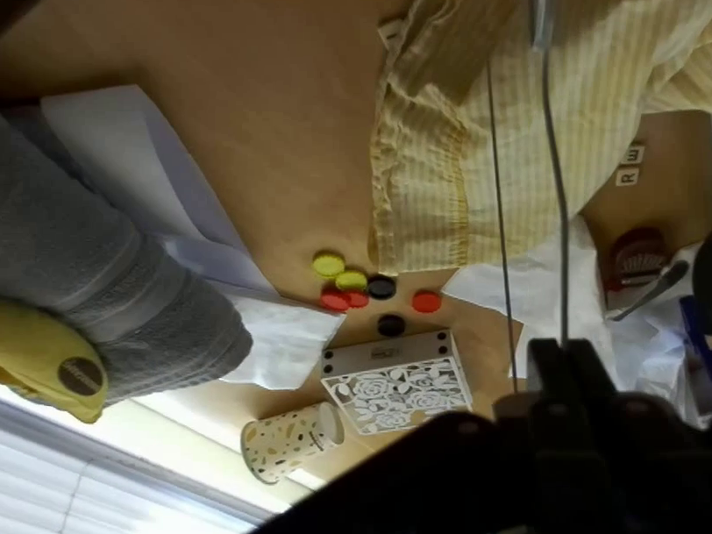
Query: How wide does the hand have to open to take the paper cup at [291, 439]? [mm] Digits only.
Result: 68
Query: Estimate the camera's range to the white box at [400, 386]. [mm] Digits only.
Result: 744
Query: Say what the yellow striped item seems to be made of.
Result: Woven fabric
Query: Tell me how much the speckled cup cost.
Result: Can't tell from the photo
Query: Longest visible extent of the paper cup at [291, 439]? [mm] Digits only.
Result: 126
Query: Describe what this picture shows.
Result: A robot's or hand-held gripper's camera looks at a brown surface holding yellow and gray cloths, small colored discs, a white floral box, a speckled cup and other items.
